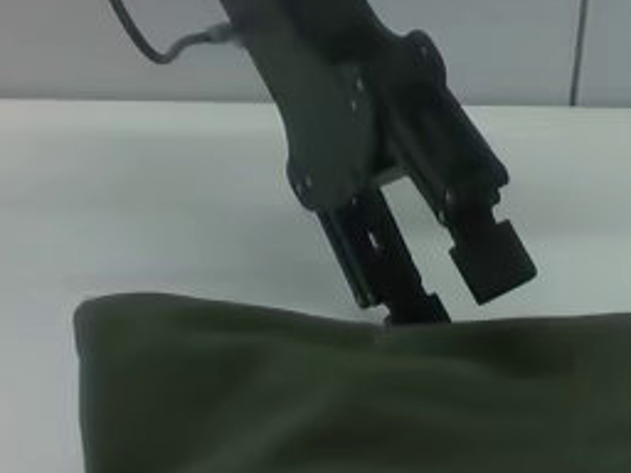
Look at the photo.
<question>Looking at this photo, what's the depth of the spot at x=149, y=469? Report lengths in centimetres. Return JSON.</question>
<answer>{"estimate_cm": 41.0}</answer>
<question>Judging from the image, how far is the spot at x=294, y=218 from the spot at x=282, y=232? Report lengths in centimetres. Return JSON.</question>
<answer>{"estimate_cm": 1.6}</answer>
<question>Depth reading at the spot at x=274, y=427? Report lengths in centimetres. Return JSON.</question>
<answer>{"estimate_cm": 43.1}</answer>
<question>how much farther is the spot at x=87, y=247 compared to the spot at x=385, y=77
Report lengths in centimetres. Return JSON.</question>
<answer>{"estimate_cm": 12.2}</answer>
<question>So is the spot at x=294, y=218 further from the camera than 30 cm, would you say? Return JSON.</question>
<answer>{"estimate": true}</answer>
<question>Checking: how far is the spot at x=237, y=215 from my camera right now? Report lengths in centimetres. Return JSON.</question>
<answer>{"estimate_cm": 62.4}</answer>
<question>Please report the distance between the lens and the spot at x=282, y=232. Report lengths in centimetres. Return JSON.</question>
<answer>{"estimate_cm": 60.9}</answer>
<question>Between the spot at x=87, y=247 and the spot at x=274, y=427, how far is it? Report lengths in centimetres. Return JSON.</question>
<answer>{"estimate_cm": 18.2}</answer>
